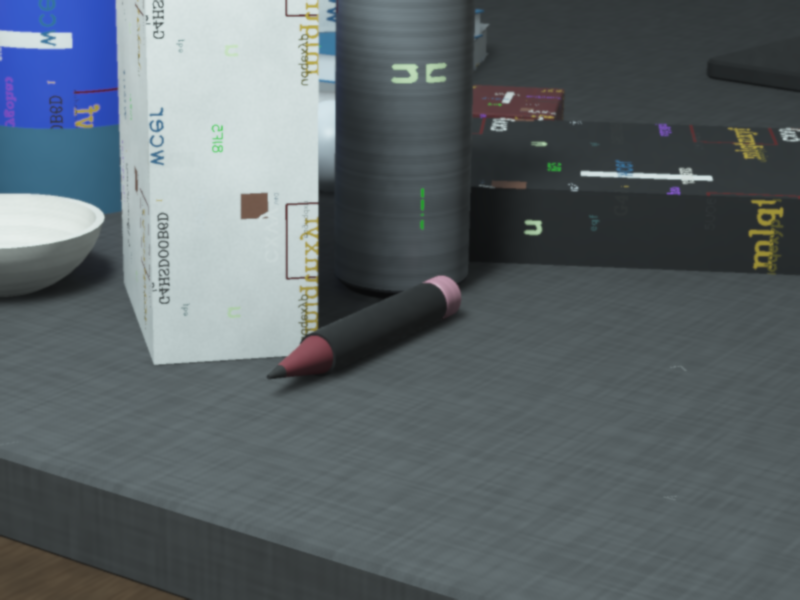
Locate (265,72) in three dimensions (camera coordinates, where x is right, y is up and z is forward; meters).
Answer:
(-0.045, 0.076, 0.637)

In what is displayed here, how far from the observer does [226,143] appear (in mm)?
641

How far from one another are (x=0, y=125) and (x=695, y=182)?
30.3cm

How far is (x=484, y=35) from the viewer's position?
123.4cm

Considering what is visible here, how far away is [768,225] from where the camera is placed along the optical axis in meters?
0.771

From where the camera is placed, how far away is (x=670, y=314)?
72.4 cm

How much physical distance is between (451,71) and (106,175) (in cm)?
20.3

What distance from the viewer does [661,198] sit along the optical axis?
77.2cm

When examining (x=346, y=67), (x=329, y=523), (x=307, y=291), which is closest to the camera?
(x=329, y=523)

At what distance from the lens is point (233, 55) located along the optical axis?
63.2cm

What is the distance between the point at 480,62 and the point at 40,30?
449 mm

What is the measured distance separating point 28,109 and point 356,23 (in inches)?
7.54

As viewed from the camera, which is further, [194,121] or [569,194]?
[569,194]

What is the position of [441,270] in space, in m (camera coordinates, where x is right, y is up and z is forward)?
(0.016, 0.011, 0.733)

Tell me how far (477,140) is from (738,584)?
15.38 inches

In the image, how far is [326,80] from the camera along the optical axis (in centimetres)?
104.5

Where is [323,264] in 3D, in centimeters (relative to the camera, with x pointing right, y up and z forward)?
(-3.1, 1.5, 78.0)

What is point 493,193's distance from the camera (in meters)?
0.778

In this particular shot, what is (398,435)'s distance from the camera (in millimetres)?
600

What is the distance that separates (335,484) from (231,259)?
120mm

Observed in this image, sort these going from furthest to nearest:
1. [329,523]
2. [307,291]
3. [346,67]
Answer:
[346,67]
[307,291]
[329,523]

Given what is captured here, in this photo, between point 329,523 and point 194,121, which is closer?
point 329,523
